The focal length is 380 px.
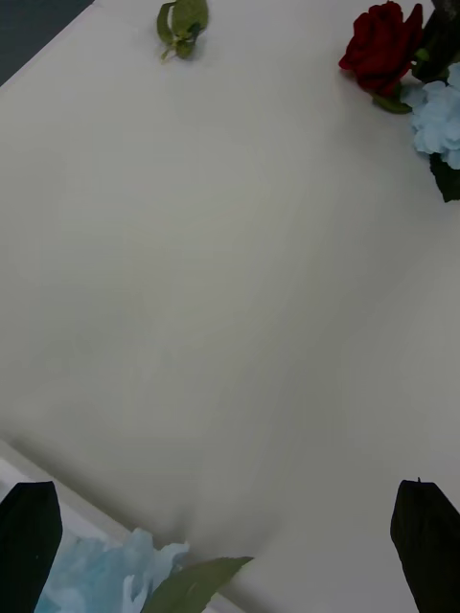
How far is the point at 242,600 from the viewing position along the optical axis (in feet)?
0.964

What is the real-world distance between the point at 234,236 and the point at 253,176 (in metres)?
0.076

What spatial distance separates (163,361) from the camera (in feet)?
1.111

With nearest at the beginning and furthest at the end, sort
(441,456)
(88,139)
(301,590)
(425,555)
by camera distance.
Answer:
1. (425,555)
2. (301,590)
3. (441,456)
4. (88,139)

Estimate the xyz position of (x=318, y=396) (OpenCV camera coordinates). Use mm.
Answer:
(84, 83, 348)

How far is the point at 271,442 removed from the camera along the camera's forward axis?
1.086 feet

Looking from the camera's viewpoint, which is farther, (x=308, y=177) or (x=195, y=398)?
(x=308, y=177)

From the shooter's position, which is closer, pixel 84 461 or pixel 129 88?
pixel 84 461

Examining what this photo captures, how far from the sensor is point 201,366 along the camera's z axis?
0.342 metres

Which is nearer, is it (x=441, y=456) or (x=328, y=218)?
(x=441, y=456)

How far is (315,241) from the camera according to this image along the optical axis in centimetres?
39.5

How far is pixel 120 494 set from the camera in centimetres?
30.4

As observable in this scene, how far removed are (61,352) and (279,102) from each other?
37.0 centimetres

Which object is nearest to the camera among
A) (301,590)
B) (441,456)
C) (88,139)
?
(301,590)

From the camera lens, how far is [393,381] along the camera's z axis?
36.2 centimetres

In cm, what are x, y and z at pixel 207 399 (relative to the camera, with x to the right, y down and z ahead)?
(-1.8, 8.3, 33.4)

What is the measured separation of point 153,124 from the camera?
0.410 metres

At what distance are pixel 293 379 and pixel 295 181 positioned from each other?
216mm

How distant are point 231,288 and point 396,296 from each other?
17.3 cm

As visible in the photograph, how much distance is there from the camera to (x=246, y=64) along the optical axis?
453 mm

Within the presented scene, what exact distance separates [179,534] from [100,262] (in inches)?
9.75

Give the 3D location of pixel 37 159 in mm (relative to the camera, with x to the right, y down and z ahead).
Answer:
(-194, -151, 380)

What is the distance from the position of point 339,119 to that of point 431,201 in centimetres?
14.6
